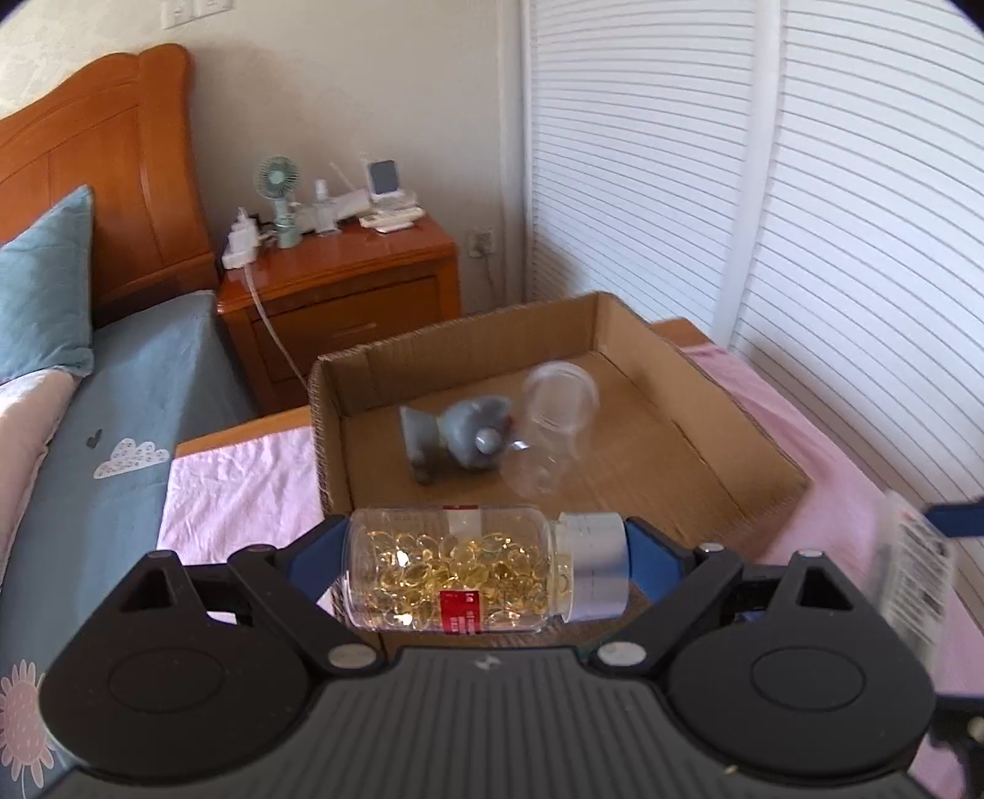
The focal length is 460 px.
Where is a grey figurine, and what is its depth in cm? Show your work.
Pixel: (473, 428)
Endpoints: (405, 446), (507, 433)
Apparent size = √((507 − 405)² + (446 − 433)²) = 103 px
True size ≈ 6.5 cm
Distance = focal length × true size / apparent size = 460 × 6.5 / 103 = 29.0 cm
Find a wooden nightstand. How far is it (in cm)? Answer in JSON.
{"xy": [353, 287], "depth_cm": 81.6}
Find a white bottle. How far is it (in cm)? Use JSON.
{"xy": [326, 225], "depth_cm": 93.5}
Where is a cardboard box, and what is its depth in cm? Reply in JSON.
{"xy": [674, 453], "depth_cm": 31.3}
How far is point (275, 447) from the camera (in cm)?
35.8
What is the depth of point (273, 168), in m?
0.797
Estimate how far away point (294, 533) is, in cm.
29.4
